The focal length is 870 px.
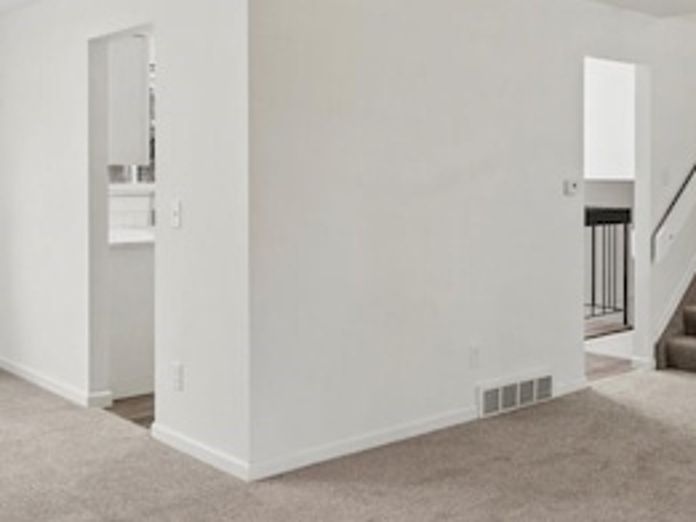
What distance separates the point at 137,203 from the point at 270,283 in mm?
2916

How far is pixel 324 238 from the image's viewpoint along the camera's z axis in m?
4.06

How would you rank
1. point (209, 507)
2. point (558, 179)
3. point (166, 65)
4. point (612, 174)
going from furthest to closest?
point (612, 174) → point (558, 179) → point (166, 65) → point (209, 507)

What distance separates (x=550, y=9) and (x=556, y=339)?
6.54 feet

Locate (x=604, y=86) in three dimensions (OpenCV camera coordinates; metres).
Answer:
(2.34, -1.61, 7.83)

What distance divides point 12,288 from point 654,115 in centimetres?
456

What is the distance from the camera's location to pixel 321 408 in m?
4.13

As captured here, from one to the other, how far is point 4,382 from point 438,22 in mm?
3576

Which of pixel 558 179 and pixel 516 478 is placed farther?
pixel 558 179

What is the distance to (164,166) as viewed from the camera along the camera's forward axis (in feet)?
14.1

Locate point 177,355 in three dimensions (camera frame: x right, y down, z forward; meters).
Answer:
(-0.82, 0.44, 4.30)

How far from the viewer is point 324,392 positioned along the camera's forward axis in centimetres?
414

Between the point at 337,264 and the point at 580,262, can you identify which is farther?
the point at 580,262

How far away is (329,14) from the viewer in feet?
13.1

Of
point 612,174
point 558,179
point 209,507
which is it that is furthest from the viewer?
point 612,174

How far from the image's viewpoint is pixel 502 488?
149 inches

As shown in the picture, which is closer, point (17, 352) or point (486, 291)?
point (486, 291)

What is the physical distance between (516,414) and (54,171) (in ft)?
10.1

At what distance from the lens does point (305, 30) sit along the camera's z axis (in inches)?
153

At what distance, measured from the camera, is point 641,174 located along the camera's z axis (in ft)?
19.9

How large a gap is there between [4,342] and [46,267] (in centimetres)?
92

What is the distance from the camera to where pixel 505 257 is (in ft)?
16.3

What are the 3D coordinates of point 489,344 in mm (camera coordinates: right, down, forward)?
(788, 453, 4908)
